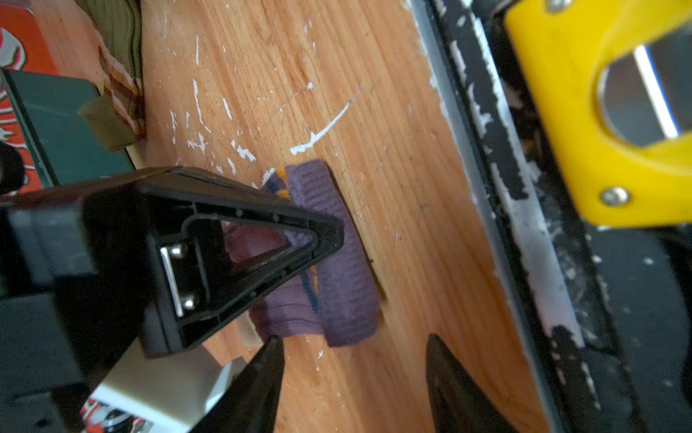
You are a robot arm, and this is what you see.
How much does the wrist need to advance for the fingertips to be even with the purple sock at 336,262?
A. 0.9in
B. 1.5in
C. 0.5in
B
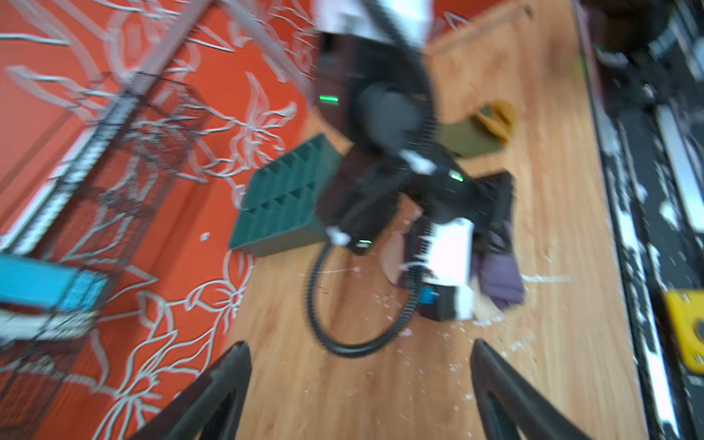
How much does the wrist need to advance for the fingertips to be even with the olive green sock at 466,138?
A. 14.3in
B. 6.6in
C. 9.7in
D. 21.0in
A
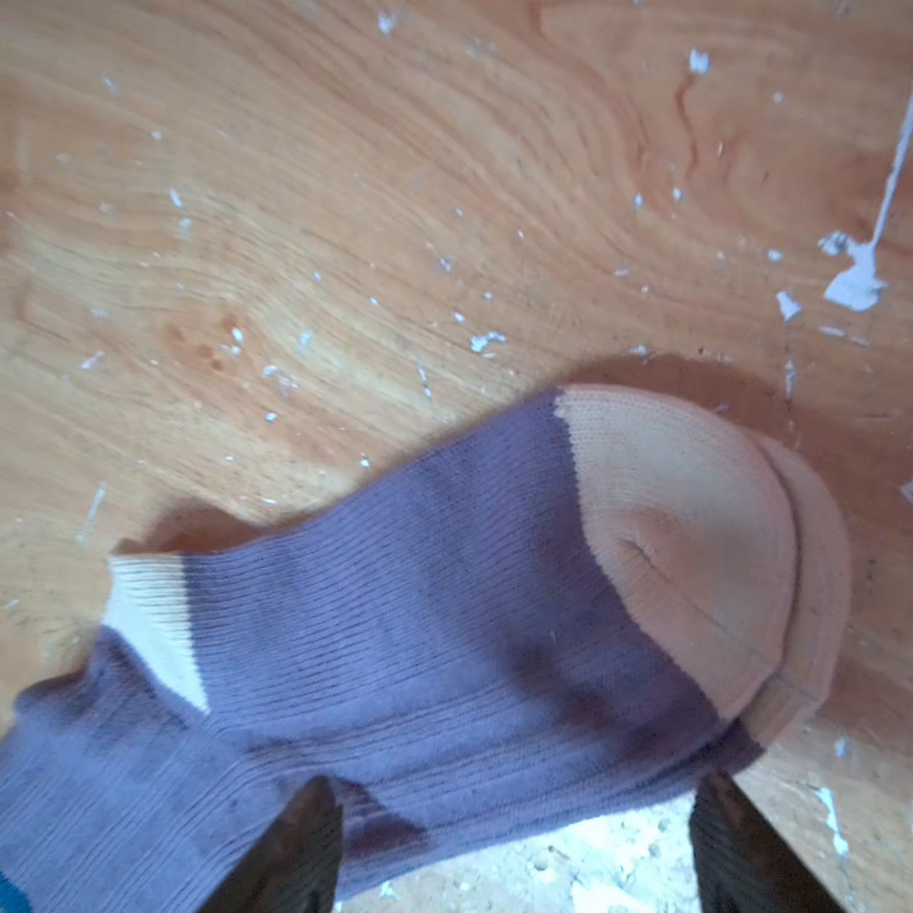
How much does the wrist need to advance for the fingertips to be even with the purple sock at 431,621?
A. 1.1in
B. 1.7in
B
